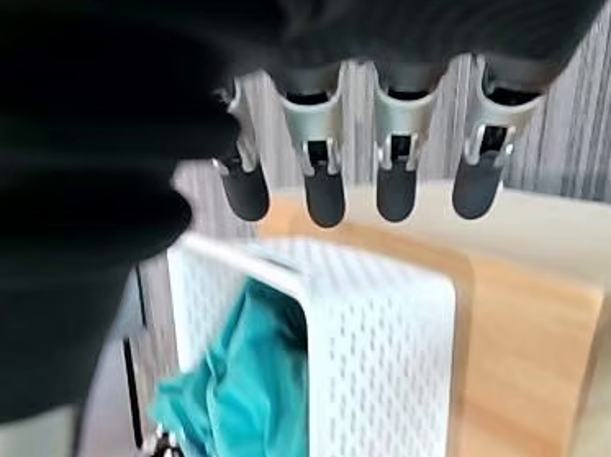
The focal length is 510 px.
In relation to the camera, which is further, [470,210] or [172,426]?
[172,426]

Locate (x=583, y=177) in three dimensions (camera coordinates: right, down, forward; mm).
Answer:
(348, -63, 641)

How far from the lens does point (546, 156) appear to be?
679mm

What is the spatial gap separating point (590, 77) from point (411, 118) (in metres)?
0.59

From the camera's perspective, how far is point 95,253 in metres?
0.07

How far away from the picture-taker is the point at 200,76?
69 millimetres

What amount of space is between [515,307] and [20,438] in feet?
0.95

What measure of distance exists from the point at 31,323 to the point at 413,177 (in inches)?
5.02

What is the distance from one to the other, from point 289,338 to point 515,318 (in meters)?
0.16

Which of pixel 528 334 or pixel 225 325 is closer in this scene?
pixel 528 334

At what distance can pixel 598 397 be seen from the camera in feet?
0.98

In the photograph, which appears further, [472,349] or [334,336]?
[472,349]

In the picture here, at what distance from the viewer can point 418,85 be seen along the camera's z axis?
0.13 meters

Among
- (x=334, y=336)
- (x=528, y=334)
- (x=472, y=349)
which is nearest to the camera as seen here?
(x=334, y=336)

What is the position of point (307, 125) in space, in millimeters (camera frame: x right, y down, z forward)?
(1, -28, 146)

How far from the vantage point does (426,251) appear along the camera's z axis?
1.215 ft

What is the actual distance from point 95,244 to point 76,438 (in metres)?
0.05

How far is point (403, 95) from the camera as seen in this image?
0.14 meters

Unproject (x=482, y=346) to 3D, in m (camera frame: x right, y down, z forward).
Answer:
(0.118, 0.079, 0.332)

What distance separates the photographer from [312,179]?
0.17 metres

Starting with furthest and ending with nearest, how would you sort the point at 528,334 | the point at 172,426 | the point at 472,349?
1. the point at 172,426
2. the point at 472,349
3. the point at 528,334

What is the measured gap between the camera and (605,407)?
0.31 meters

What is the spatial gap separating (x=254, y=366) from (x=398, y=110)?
0.885 feet
